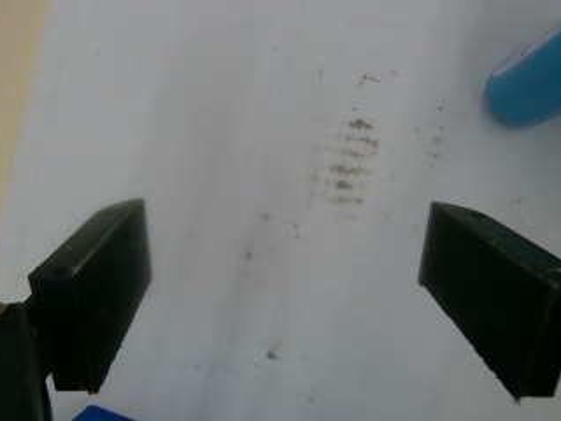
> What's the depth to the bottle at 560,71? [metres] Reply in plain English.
The bottle at 560,71 sits 0.203m from the camera.
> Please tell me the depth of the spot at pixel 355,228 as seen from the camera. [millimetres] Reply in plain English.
Along the camera's viewing axis, the spot at pixel 355,228 is 278mm out.
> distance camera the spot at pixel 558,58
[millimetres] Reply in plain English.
The spot at pixel 558,58 appears at a camera distance of 201mm.
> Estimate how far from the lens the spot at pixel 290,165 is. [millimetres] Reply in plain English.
The z-distance from the camera to the spot at pixel 290,165 is 281mm.
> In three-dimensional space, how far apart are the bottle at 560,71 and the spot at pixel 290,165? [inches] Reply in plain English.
The bottle at 560,71 and the spot at pixel 290,165 sit about 6.3in from each other.
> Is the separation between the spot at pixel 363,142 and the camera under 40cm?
Yes
